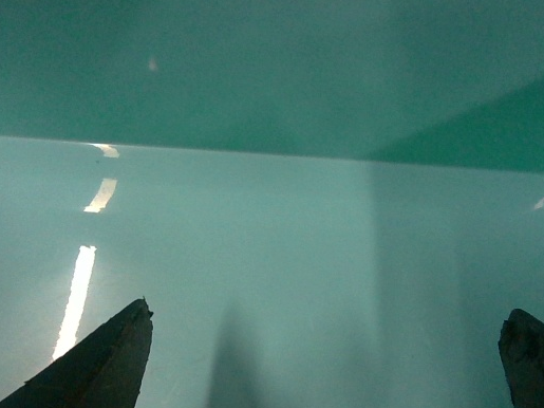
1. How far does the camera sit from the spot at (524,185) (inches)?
6.0 inches
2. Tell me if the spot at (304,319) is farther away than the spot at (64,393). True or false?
true
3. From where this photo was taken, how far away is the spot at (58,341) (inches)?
5.2 inches
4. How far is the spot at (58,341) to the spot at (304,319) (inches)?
3.1 inches
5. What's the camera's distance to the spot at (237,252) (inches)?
5.6 inches
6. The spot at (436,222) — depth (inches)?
5.8 inches
